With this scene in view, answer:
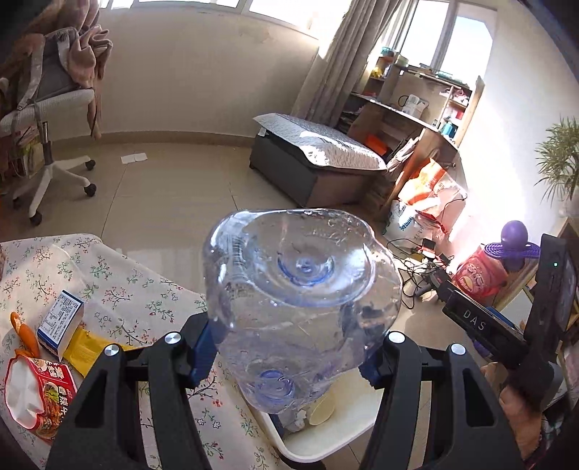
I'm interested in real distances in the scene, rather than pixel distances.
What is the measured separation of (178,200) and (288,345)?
3.241 feet

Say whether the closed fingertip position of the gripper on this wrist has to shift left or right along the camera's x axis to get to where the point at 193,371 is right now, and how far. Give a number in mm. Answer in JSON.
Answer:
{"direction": "left", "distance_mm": 33}

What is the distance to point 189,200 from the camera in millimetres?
932

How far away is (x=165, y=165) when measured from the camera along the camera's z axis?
111.1cm

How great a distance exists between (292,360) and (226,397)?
0.713ft

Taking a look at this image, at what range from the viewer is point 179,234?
764mm

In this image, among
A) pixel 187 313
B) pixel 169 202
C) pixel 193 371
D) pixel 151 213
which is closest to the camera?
pixel 193 371

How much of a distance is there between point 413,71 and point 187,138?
1.79m

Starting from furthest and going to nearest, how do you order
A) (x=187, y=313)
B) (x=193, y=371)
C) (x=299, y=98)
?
1. (x=299, y=98)
2. (x=187, y=313)
3. (x=193, y=371)

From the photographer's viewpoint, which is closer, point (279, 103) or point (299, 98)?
point (299, 98)

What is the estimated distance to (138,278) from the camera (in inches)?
12.74

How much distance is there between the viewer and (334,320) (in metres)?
0.07

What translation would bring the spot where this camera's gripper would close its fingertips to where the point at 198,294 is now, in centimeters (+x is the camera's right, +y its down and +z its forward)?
(-14.2, 5.6, 20.8)

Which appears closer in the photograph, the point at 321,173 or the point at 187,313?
the point at 187,313

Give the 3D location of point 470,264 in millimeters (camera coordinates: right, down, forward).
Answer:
(936, 123, 829)

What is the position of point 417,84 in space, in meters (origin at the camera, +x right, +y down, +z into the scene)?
(1.053, -1.237, 1.221)

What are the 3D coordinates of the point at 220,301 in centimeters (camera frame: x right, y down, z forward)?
(-2.4, 2.3, 7.8)

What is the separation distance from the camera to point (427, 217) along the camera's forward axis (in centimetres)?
105.0

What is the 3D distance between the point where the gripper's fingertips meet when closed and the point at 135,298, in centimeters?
28.5

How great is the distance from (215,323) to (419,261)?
4.404 feet

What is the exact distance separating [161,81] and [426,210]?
73.29 inches

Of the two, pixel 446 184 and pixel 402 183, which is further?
pixel 402 183

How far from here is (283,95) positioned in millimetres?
1477

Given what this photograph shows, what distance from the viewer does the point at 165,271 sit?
0.63 m

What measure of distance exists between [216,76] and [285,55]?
20.75 inches

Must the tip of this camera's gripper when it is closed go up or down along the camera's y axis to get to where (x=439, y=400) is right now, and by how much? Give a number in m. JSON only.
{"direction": "down", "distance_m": 0.023}

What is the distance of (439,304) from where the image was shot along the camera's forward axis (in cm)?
90.7
